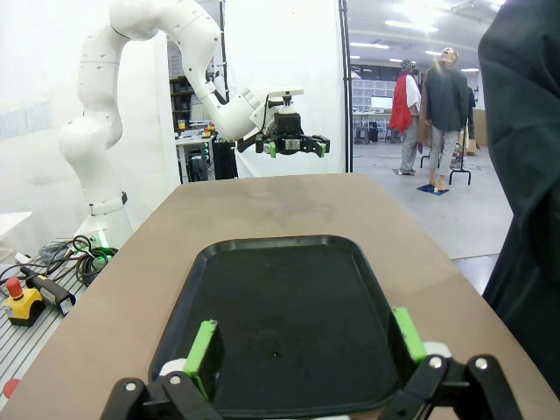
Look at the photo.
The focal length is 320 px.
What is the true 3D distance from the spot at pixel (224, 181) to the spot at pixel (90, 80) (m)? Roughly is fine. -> 0.5 m.
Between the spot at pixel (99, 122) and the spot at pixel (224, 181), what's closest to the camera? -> The spot at pixel (99, 122).
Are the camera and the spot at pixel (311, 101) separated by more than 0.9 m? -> Yes.
